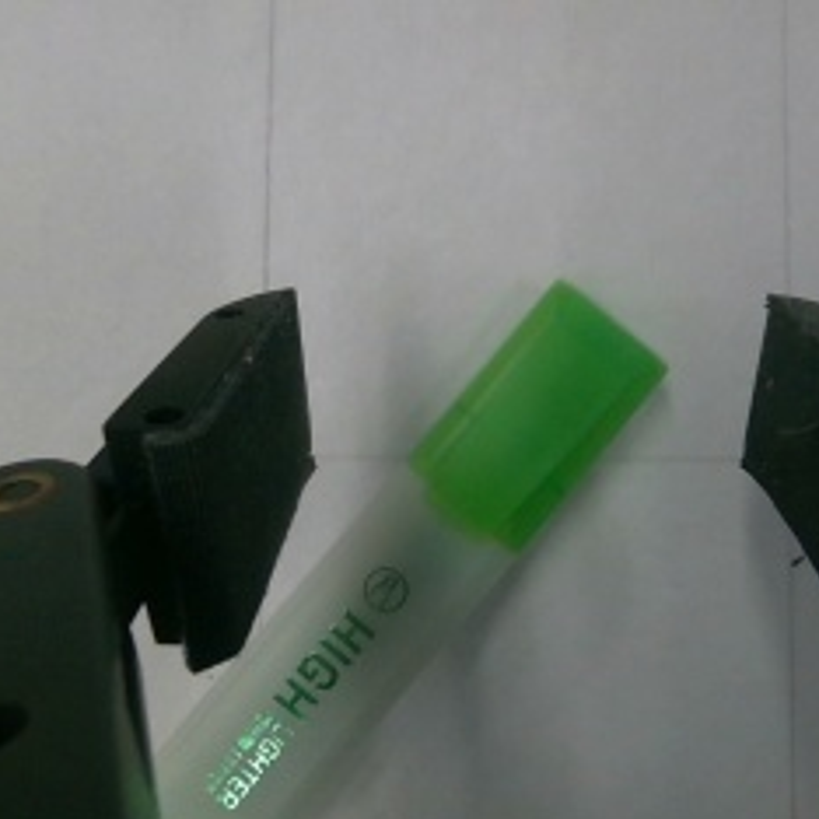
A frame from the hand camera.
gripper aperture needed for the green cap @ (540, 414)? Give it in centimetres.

2.3cm

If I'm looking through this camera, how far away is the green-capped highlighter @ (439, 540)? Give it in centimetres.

12.0cm

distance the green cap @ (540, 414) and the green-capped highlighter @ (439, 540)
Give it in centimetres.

2.6cm

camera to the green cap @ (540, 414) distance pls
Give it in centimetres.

12.1cm

